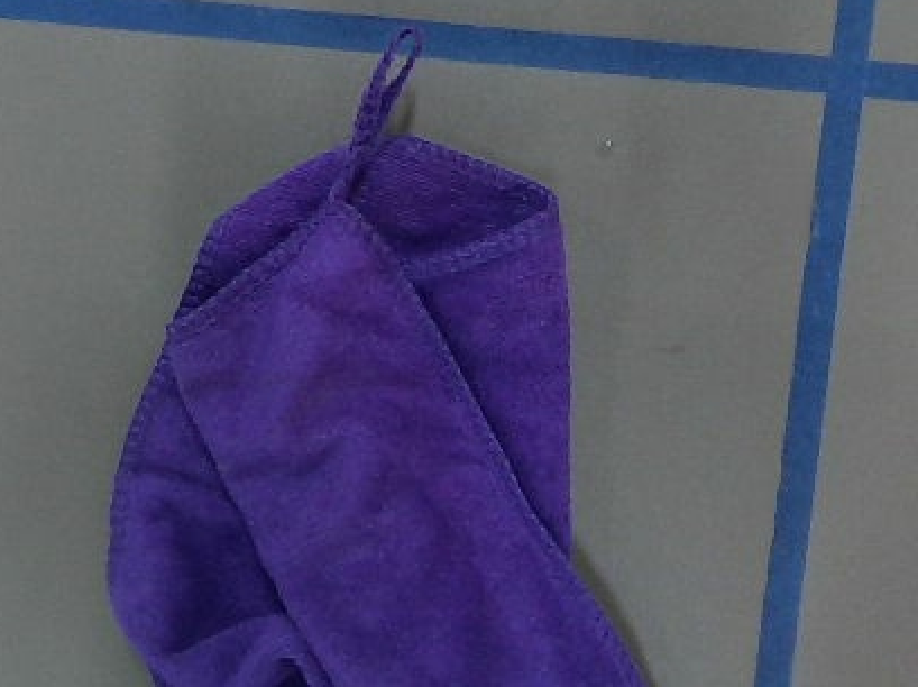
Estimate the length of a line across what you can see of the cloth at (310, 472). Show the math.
True size ≈ 12.6 cm
Edges: (113, 514), (565, 420)
Size in the image = sqrt((565 - 113)^2 + (514 - 420)^2) = 462 px
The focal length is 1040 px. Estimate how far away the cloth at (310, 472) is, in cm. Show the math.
Depth = focal length * true size / size in the image = 1040 * 12.6 / 462 = 28.4 cm
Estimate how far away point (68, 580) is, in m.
0.298
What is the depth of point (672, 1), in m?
0.282
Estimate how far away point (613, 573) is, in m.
0.290
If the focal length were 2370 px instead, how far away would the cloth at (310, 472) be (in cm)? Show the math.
Depth = focal length * true size / size in the image = 2370 * 12.6 / 462 = 64.6 cm
